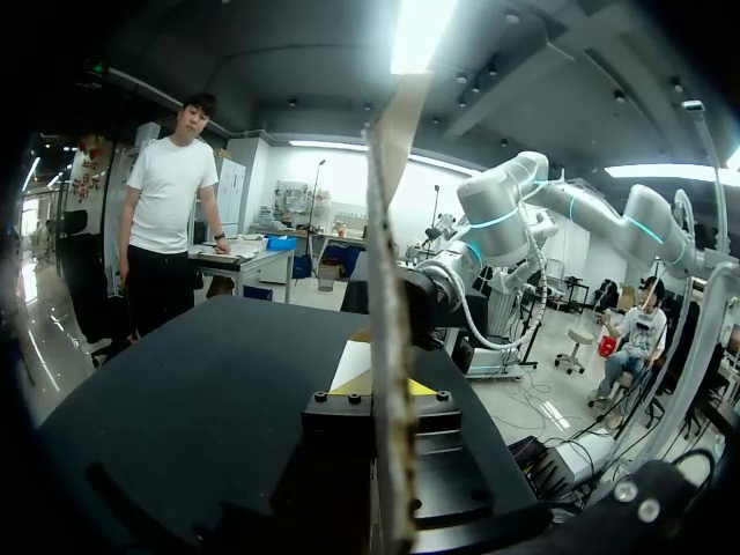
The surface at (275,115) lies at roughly 3.499 metres from the camera.
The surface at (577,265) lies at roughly 4.255 metres from the camera.
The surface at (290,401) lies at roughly 0.318 metres from the camera.
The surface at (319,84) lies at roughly 2.837 metres from the camera.
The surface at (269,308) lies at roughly 0.646 metres from the camera.
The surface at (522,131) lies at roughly 3.139 metres from the camera.
